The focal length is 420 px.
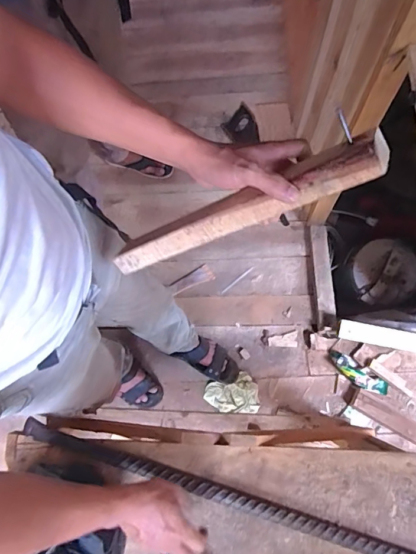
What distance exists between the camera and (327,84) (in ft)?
3.582

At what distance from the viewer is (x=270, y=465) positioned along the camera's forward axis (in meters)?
0.680

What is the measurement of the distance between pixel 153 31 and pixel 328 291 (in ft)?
4.277

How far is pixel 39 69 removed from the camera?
14.97 inches

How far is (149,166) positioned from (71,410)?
1.017 meters

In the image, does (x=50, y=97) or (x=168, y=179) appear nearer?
(x=50, y=97)

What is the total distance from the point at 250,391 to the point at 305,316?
0.309 metres

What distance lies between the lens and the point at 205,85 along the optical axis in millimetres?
1713

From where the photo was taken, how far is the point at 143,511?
53.9 cm

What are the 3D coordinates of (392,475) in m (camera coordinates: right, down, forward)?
(0.293, 0.316, 0.670)

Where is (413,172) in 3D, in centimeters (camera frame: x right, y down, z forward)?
(68.0, -34.4, 139.3)

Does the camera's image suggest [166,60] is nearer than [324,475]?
No

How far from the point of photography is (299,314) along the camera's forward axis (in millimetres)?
1390

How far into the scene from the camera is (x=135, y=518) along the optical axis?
54.5 cm

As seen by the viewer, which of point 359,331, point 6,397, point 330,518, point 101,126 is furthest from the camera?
point 359,331

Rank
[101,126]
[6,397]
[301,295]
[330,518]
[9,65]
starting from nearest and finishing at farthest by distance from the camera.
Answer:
[9,65], [101,126], [6,397], [330,518], [301,295]

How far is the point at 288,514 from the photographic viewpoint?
0.643m

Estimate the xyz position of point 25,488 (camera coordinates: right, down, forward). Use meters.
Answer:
(-0.187, 0.217, 0.432)

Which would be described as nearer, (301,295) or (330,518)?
(330,518)

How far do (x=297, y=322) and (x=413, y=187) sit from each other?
600 millimetres

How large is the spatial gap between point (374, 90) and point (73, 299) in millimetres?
726

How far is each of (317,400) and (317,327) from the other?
0.228m

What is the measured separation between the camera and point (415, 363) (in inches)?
51.77
